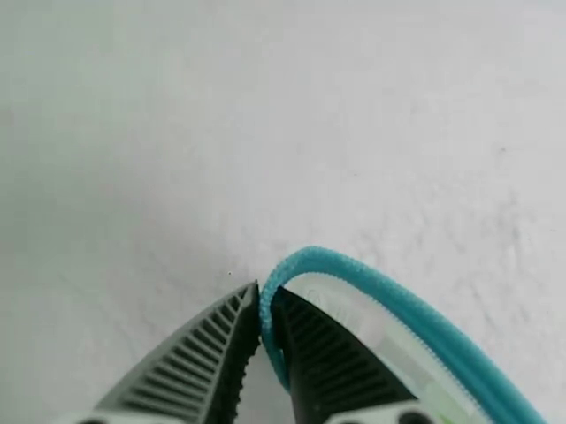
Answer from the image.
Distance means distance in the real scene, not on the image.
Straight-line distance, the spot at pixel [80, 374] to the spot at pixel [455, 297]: 28.8 cm.
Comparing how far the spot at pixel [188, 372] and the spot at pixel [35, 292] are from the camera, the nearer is the spot at pixel [188, 372].
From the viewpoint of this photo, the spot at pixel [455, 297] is 31.3 cm away.
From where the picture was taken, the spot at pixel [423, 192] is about 32.9 cm away.
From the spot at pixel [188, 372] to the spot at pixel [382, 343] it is 20.6 cm.
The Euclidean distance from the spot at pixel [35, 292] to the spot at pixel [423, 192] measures 31.2 cm.
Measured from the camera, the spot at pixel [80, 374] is 29.2 cm away.
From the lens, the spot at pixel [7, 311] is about 29.9 cm away.
